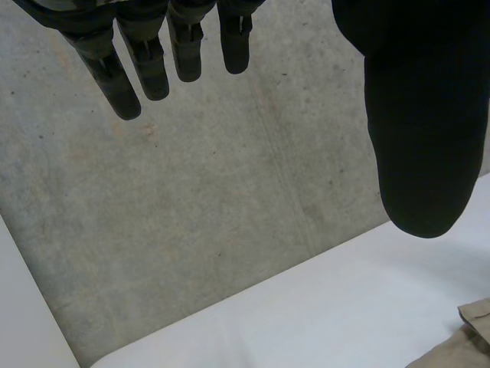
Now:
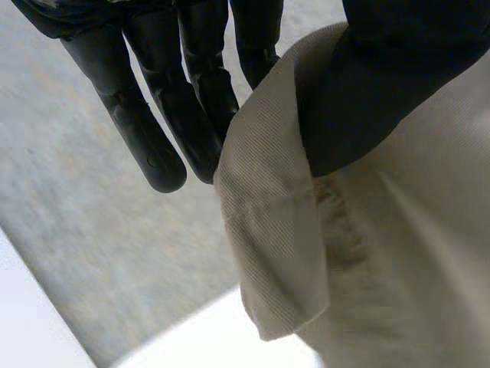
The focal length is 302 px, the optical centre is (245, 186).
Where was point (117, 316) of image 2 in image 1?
[106, 313]
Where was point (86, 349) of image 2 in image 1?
[68, 343]
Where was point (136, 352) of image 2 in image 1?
[120, 351]
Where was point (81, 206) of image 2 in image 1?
[86, 200]
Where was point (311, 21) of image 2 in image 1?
[335, 55]
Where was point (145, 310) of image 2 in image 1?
[135, 310]
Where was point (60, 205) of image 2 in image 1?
[64, 195]
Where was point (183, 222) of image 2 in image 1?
[185, 229]
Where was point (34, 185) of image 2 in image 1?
[39, 171]
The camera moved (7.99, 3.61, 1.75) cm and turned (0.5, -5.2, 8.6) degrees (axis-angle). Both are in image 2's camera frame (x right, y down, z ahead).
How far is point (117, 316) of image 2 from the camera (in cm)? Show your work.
Match in image 1: (106, 313)
Lens distortion: small
Without the rotation = (106, 313) rotated by (-0.5, 5.2, -8.6) degrees = (157, 329)
Parallax in x = 157 − 117 = 40 px
Pixels from centre = 157 − 245 = -88 px
Depth = (focal length × move right − pixels from centre × move ahead) ÷ parallax = (302 × 7.99 − (-88) × 1.75) ÷ 40 = (2412.98 − (-154)) ÷ 40 = 2566.98 ÷ 40 = 64.2 cm
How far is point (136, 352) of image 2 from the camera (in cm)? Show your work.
Match in image 1: (120, 351)
Lens distortion: small
Without the rotation = (120, 351) rotated by (-0.5, 5.2, -8.6) degrees = (176, 364)
Parallax in x = 176 − 136 = 40 px
Pixels from centre = 176 − 245 = -69 px
Depth = (focal length × move right − pixels from centre × move ahead) ÷ parallax = (302 × 7.99 − (-69) × 1.75) ÷ 40 = (2412.98 − (-120.75)) ÷ 40 = 2533.73 ÷ 40 = 63.3 cm
